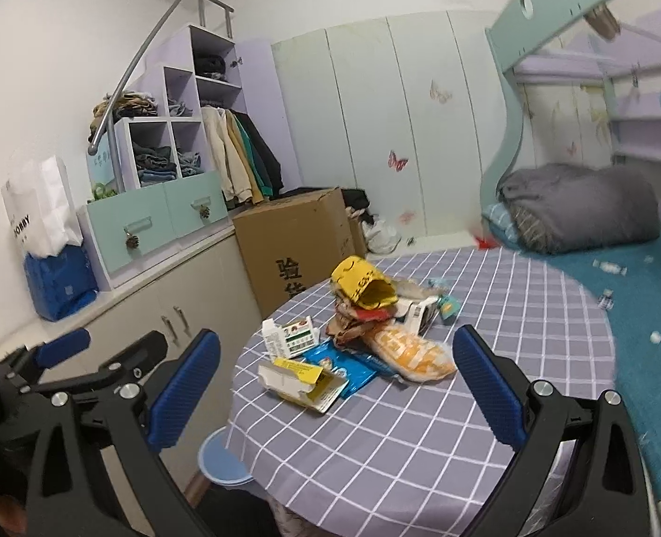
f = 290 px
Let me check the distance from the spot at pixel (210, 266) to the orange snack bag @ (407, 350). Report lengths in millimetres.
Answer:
1008 millimeters
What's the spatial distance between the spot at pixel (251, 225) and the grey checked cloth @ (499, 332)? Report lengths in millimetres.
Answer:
1102 millimeters
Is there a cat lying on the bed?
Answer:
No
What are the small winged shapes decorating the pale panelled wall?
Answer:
Butterflies
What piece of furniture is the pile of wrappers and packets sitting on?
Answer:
The table with the checked tablecloth
